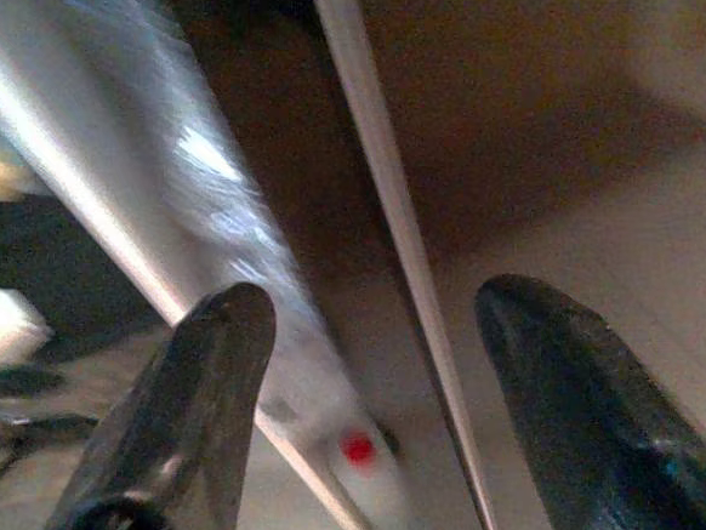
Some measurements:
**Let me know the depth of the point at column 514, row 301.**
9.0cm

**Is the camera more than 6cm away from the point at column 514, row 343? Return a boolean.**
true

**Distance of the point at column 527, row 331 from the lens?**
8.2cm

**Roughly how far is the point at column 501, row 362 from the point at column 369, row 509 in the actual scene?**
70.3cm

